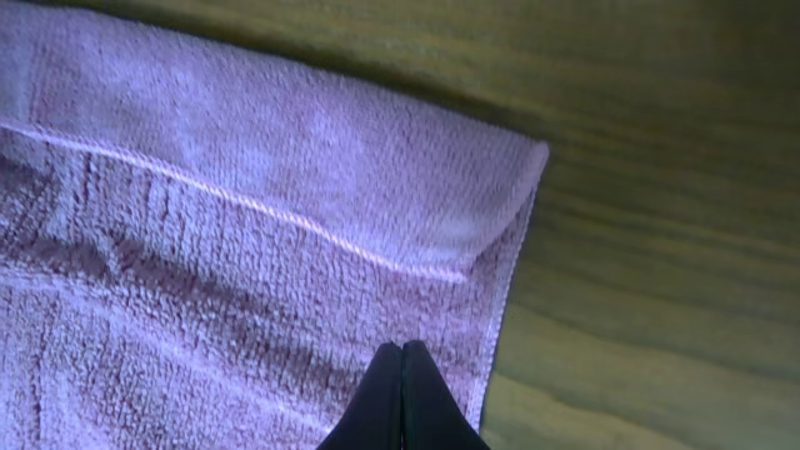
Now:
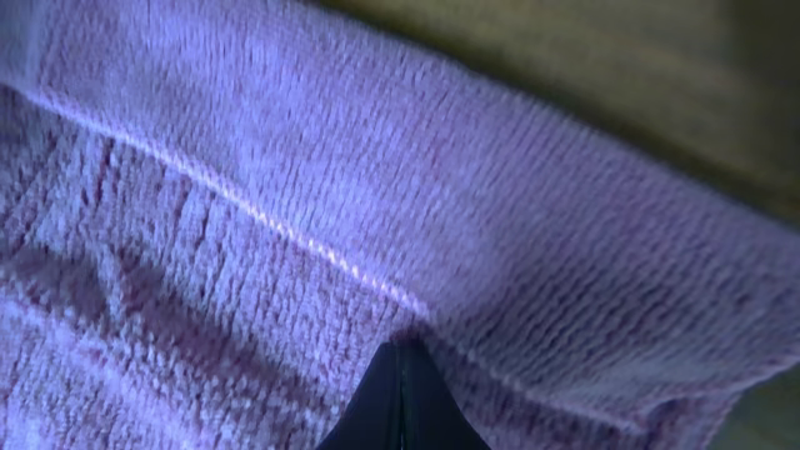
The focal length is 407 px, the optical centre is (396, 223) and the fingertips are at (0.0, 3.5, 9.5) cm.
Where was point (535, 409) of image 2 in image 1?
[405, 282]
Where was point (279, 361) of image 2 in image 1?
[233, 286]
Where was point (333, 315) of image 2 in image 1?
[266, 247]
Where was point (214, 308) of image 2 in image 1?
[183, 258]
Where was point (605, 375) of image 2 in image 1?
[429, 240]
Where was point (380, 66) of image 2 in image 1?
[257, 73]
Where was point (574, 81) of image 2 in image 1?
[382, 61]
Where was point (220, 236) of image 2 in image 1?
[179, 208]
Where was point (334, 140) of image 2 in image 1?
[237, 125]
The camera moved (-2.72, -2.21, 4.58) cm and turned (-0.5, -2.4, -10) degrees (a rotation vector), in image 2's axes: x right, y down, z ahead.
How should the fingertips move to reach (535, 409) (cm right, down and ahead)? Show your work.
Same point in image 1: (405, 282)
Lens distortion: small
Corrected for the turn = (405, 282) rotated by (0.5, 2.4, 10) degrees = (412, 281)
Parallax in y = 281 - 409 = -128 px
Pixels from centre = 281 - 223 = 58 px
Depth = (focal length · move down - pixels from centre · move ahead) / parallax = (407 · (-2.21) - 58 · 4.58) / (-128) = (-899.47 - 265.64) / (-128) = -1165.11 / (-128) = 9.1 cm
Right of the camera = (x - centre x) · depth / focal length = (535 - 396) · 9.1 / 407 = 3.1 cm
Down from the camera = (y - centre y) · depth / focal length = (409 - 223) · 9.1 / 407 = 4.2 cm
Offset = (right, down, depth) - fingertips = (3.1, 4.2, 9.1) - (0.0, 3.5, 9.5) = (3.1, 0.7, -0.4) cm
Is that point where the fingertips would close? maybe
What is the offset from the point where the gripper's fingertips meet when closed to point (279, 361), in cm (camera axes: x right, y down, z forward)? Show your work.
Same point in image 1: (233, 286)
Lens distortion: small
Corrected for the turn = (233, 286) rotated by (0.5, 2.4, 10) degrees = (245, 254)
Parallax in y = 254 - 361 = -107 px
Pixels from centre = 254 - 223 = 31 px
Depth = (focal length · move down - pixels from centre · move ahead) / parallax = (407 · (-2.21) - 31 · 4.58) / (-107) = (-899.47 - 141.98) / (-107) = -1041.45 / (-107) = 9.7 cm
Right of the camera = (x - centre x) · depth / focal length = (279 - 396) · 9.7 / 407 = -2.8 cm
Down from the camera = (y - centre y) · depth / focal length = (361 - 223) · 9.7 / 407 = 3.3 cm
Offset = (right, down, depth) - fingertips = (-2.8, 3.3, 9.7) - (0.0, 3.5, 9.5) = (-2.8, -0.2, 0.2) cm
Is that point where the fingertips would close? maybe
